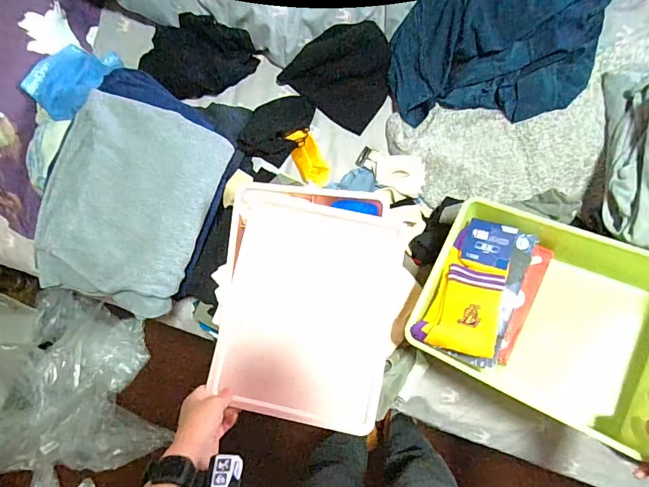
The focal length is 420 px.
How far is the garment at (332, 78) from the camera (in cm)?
83.8
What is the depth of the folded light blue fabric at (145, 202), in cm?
68.3
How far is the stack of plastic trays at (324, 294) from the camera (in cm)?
63.5
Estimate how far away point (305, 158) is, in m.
0.835
